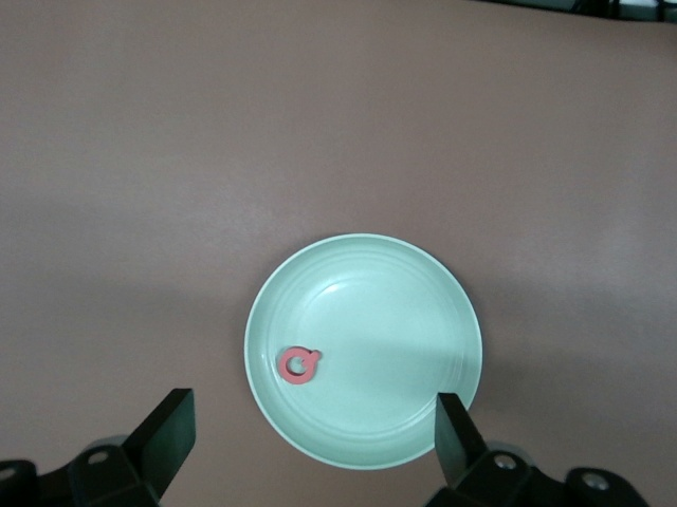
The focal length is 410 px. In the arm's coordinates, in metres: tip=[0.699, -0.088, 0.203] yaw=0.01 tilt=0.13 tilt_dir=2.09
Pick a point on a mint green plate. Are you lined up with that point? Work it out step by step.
Mint green plate: at (363, 349)
Where the gripper would land: (345, 333)
Error right in the image ≈ 0.016 m
Error up in the image ≈ -0.014 m
Image right, in the arm's axes = (cos(yaw), sin(yaw)) = (cos(0.01), sin(0.01)) = (1.000, 0.010)
Image up, in the arm's axes = (-sin(yaw), cos(yaw)) = (-0.010, 1.000)
Move = error right * image right + error up * image up = 0.016 * (1.000, 0.010) + (-0.014) * (-0.010, 1.000) = (0.016, -0.014) m
Goal = tip + move = (0.699, -0.088) + (0.016, -0.014) = (0.715, -0.102) m
Distance to move = sqrt(0.016^2 + (-0.014)^2) = 0.021 m
Lined up (within 0.02 m)? 0.021 >= 0.02, so no
